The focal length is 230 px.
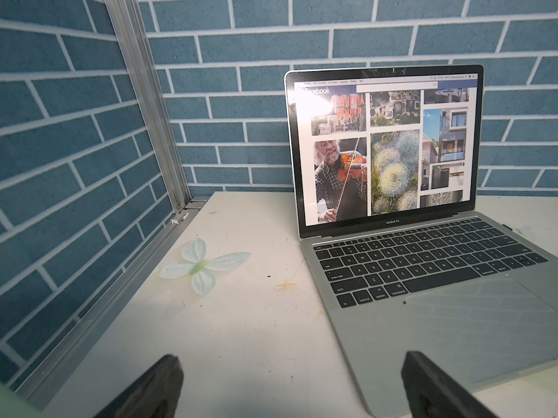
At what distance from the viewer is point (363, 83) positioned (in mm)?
320

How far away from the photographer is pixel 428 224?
1.158 ft

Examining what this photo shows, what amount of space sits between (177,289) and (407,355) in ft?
0.879

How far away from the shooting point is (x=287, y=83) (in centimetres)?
30.9

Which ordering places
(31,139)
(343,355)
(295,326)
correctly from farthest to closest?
(31,139)
(295,326)
(343,355)

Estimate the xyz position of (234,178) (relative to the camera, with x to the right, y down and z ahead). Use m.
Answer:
(-0.094, -0.060, 0.513)

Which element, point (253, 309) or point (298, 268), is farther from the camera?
point (298, 268)

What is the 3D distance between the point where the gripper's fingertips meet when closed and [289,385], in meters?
0.125

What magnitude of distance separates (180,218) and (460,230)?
1.583ft

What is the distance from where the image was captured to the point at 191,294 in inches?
10.96

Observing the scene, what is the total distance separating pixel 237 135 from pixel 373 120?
0.256m

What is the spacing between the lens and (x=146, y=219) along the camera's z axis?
447mm

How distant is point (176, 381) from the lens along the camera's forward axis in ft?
0.287

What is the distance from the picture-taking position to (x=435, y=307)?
23.3 centimetres

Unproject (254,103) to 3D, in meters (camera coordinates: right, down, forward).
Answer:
(-0.043, -0.177, 0.440)

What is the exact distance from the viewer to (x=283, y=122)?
44.6 cm

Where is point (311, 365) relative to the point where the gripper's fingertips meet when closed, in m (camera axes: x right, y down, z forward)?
(0.023, 0.074, 0.108)

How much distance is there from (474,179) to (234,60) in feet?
1.434

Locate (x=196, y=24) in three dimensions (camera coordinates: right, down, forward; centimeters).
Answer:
(-13.0, -27.5, 40.1)

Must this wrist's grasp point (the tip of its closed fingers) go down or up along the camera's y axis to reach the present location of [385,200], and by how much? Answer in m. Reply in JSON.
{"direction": "up", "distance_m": 0.067}

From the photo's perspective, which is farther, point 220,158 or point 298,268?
point 220,158

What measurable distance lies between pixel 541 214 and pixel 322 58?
1.450 feet

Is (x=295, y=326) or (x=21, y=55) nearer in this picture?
(x=295, y=326)

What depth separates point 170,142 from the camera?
48.1 cm

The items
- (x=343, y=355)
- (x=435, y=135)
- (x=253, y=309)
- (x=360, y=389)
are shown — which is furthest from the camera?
(x=435, y=135)

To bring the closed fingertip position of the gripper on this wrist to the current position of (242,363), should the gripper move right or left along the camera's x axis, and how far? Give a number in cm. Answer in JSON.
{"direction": "left", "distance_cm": 3.8}

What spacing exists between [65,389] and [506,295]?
433 mm
